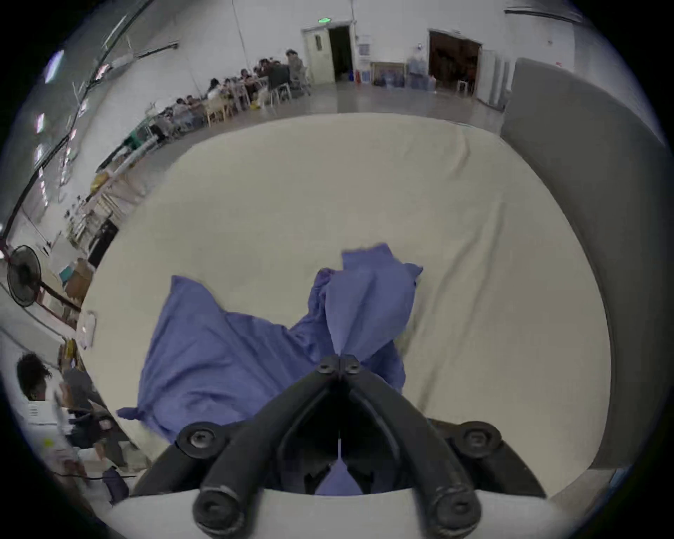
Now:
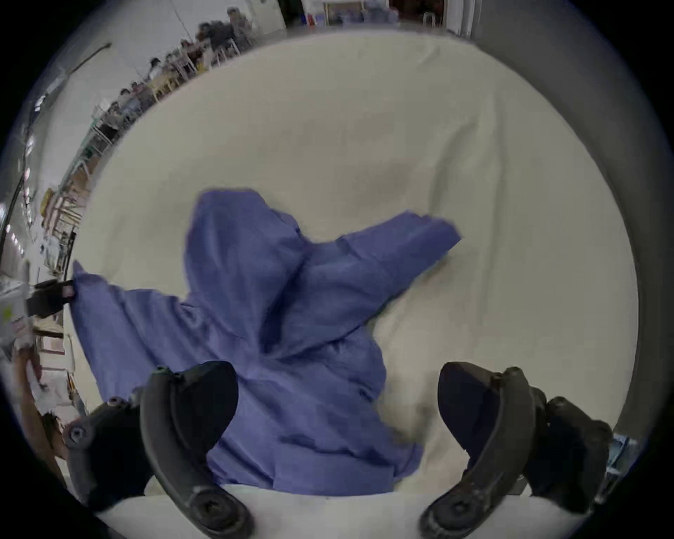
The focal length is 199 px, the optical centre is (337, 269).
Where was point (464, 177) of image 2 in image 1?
[451, 283]
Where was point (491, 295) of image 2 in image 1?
[456, 343]
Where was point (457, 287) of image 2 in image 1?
[438, 337]
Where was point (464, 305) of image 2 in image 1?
[441, 346]
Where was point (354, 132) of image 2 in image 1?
[397, 250]
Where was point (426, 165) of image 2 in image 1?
[432, 275]
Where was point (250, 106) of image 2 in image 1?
[332, 207]
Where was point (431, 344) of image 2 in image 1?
[423, 361]
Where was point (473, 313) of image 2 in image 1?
[445, 350]
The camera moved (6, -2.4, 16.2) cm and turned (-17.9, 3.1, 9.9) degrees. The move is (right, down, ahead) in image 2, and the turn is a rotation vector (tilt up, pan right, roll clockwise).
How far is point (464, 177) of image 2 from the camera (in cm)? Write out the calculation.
In image 1: (451, 283)
Lens distortion: too large to triangulate
Estimated depth ≈ 14.4 cm
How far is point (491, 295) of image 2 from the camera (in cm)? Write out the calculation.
In image 1: (456, 343)
Lens distortion: too large to triangulate
Estimated depth ≈ 12.1 cm
